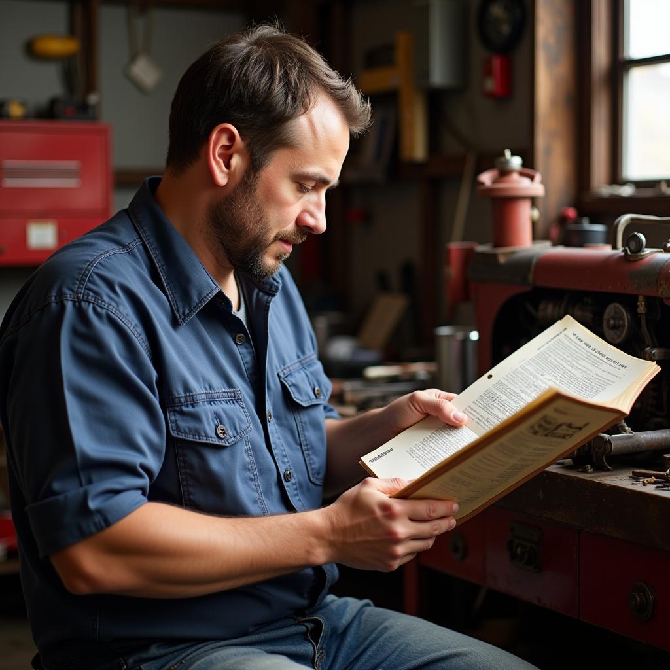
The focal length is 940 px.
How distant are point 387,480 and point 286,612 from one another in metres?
0.31

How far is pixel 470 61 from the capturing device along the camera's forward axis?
350cm

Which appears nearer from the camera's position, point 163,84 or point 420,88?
point 420,88

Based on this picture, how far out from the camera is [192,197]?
162 cm

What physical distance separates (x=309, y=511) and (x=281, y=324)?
1.77 ft

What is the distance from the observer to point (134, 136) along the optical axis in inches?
182

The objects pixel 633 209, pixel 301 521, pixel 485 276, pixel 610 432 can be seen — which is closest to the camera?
pixel 301 521

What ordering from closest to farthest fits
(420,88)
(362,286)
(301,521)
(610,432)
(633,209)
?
(301,521)
(610,432)
(633,209)
(420,88)
(362,286)

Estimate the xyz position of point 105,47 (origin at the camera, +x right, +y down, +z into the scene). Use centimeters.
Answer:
(-110, -138, 453)

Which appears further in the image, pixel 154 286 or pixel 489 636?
pixel 489 636

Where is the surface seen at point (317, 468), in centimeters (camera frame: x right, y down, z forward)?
(-3, 26, 180)

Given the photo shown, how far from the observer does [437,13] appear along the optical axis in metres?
3.41

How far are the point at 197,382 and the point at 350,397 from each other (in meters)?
1.16

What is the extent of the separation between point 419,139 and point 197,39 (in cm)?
163

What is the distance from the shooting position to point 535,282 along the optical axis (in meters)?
2.06

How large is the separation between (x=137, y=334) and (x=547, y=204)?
1.85m

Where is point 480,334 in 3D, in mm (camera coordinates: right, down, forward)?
(346, -1, 2232)

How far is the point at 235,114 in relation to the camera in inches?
62.6

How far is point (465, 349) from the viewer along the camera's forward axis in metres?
2.46

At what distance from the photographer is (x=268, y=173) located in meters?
1.60

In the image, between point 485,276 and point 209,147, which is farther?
point 485,276

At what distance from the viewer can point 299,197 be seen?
1.64 m

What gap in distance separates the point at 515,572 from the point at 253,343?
0.72 metres
